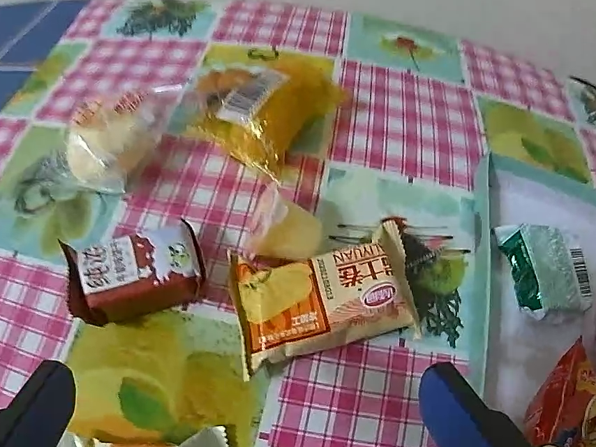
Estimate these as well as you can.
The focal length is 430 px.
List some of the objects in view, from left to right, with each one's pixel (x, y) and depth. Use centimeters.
- white snack package: [110, 140]; 25.1 cm
- brown snack package: [124, 278]; 21.7 cm
- yellow snack package: [253, 103]; 25.5 cm
- yellow snack package: [333, 299]; 20.1 cm
- green snack package: [548, 266]; 20.8 cm

